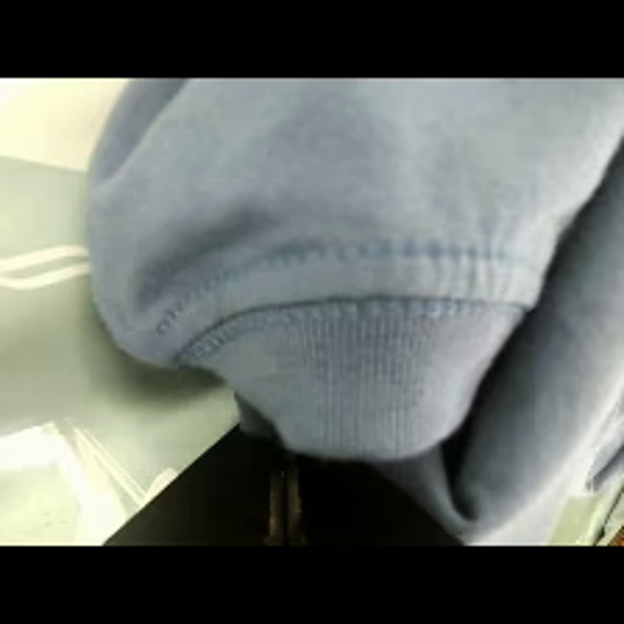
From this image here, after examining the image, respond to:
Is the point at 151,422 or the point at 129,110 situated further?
the point at 151,422

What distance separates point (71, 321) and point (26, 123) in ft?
0.14

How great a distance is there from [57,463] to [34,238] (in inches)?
2.19

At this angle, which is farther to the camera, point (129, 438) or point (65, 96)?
point (129, 438)

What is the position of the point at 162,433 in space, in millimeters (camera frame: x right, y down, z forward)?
(-33, 28, 172)

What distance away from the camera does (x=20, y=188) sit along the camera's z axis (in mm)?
121

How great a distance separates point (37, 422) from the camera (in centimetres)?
14.5

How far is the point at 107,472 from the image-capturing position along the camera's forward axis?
0.542 ft

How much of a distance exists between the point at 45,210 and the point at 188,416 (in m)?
0.07

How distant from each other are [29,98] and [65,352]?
0.05 m

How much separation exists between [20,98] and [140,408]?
0.08 m

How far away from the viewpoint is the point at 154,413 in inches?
6.57

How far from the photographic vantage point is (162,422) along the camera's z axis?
0.17 m

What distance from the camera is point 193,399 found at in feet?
0.57

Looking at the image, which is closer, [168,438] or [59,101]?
[59,101]

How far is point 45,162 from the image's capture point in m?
0.12

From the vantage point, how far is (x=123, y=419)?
0.528 feet

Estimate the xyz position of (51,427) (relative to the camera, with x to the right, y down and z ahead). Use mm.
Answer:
(-53, 23, 148)

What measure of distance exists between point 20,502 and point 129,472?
0.091ft

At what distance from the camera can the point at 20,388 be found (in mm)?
139

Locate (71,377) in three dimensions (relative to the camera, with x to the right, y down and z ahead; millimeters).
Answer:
(-48, 12, 145)
